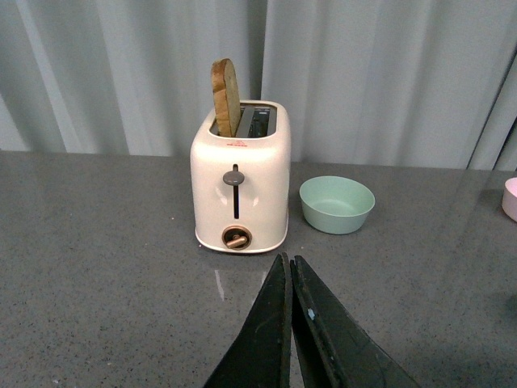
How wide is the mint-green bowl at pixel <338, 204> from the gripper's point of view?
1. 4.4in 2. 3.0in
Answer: 1. 4.4in
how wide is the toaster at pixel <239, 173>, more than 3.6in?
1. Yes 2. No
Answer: 1. Yes
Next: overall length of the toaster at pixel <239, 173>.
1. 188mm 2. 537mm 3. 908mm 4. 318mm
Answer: 1. 188mm
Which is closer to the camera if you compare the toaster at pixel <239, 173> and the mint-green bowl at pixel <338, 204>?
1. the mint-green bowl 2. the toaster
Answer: 2. the toaster
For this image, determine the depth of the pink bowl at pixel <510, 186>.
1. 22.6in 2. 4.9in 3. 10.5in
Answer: 1. 22.6in
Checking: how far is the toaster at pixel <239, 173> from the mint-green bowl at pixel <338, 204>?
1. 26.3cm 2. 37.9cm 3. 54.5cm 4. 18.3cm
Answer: 1. 26.3cm
